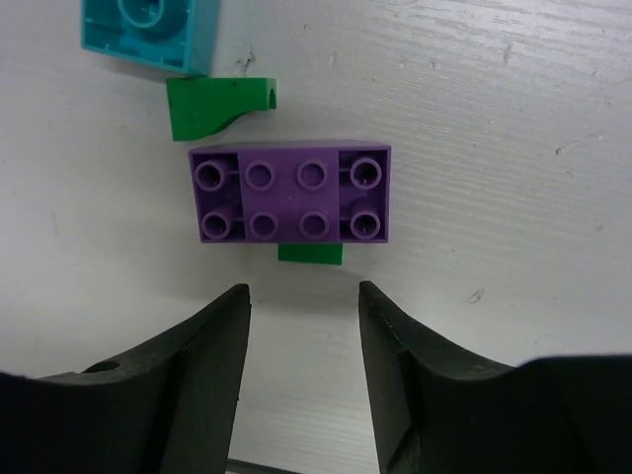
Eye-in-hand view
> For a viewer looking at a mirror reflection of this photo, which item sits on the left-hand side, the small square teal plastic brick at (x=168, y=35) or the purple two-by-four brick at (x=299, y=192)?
the purple two-by-four brick
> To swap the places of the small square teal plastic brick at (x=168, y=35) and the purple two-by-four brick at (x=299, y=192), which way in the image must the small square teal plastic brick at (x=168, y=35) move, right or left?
right
